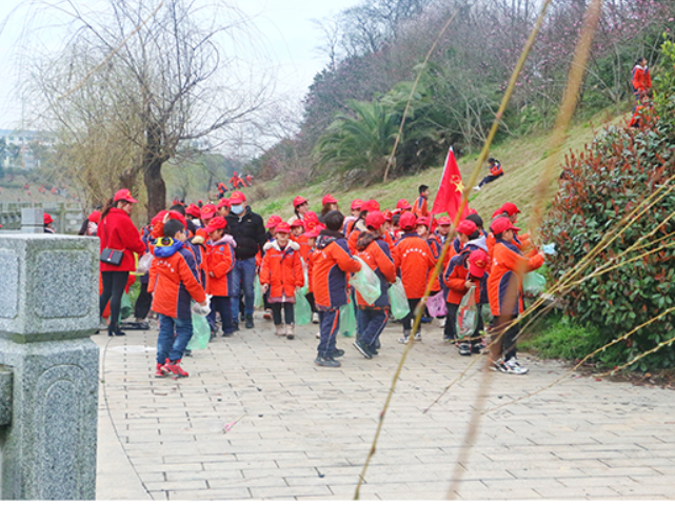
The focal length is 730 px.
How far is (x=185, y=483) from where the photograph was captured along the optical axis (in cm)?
426

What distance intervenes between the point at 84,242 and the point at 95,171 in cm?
1058

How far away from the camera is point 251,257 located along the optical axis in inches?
402

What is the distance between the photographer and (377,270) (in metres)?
8.23

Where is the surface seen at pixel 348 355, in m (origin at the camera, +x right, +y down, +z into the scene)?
(0.12, 1.20, 8.55)

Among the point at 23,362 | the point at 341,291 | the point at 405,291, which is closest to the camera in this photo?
the point at 23,362

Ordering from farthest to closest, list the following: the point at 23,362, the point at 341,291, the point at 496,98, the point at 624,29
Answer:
the point at 496,98, the point at 624,29, the point at 341,291, the point at 23,362

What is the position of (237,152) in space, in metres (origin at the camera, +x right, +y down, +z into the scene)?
(-1.80, -1.82, 13.11)

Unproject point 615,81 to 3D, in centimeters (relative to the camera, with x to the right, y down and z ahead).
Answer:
(675, -417, 1778)

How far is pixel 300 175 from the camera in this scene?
89.4 ft

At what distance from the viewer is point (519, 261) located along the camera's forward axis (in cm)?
105

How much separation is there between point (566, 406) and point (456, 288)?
102 inches

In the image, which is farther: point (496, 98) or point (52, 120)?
point (496, 98)

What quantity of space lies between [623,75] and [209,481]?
54.8 feet

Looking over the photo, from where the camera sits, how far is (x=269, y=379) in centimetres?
717

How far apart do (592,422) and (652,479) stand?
126cm

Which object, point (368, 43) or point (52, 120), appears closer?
point (52, 120)

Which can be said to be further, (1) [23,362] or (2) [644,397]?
(2) [644,397]

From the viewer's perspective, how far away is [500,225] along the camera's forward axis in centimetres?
735

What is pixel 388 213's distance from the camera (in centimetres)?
1104

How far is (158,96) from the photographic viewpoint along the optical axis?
38.8 ft

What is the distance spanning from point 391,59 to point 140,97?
1565cm

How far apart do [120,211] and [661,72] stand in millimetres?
6585
